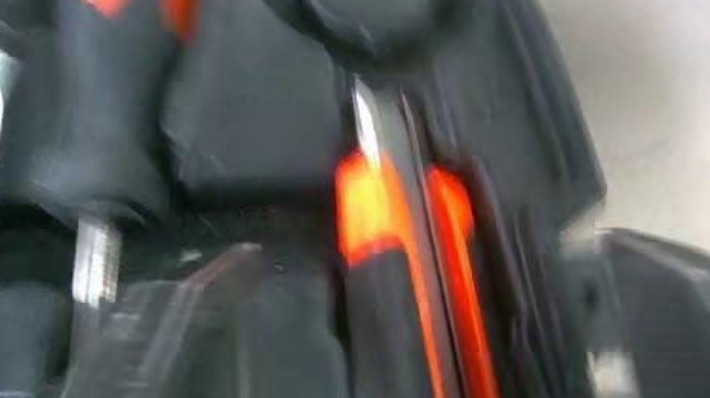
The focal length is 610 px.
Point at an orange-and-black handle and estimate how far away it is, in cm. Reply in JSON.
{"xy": [125, 9], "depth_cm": 12.9}
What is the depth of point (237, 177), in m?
0.124
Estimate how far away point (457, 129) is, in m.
0.131
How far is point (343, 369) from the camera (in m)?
0.106
